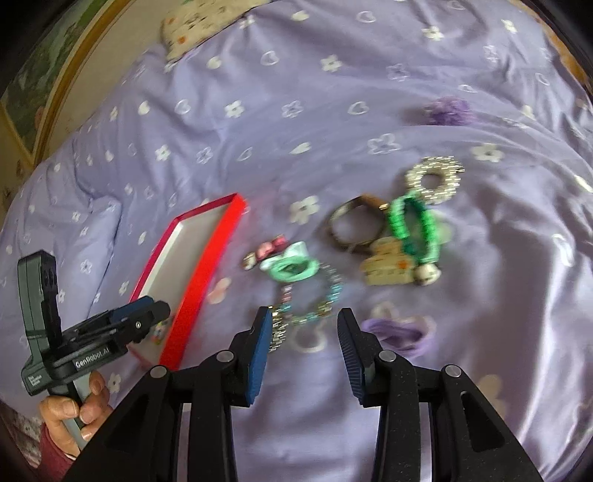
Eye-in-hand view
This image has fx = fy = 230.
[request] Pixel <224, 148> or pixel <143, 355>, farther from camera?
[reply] pixel <224, 148>
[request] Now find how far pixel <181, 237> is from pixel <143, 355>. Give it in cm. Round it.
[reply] about 25 centimetres
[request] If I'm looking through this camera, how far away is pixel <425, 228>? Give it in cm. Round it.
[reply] about 17 centimetres
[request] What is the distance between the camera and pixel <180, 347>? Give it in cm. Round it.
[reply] about 23 centimetres
